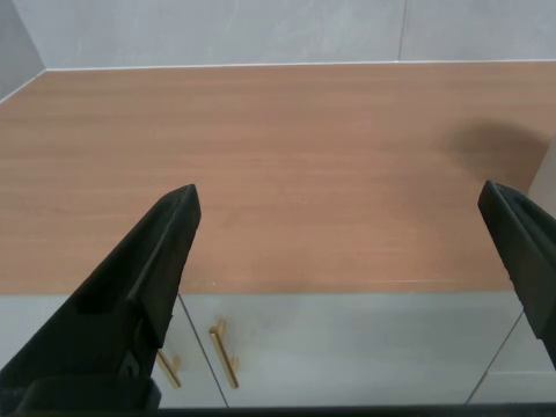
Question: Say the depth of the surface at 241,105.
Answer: It's 26.7 in away.

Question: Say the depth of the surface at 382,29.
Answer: It's 29.5 in away.

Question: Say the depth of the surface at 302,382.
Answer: It's 22.0 in away.

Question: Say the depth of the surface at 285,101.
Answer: It's 26.8 in away.

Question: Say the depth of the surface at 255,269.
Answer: It's 15.6 in away.

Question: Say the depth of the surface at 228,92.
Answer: It's 28.5 in away.

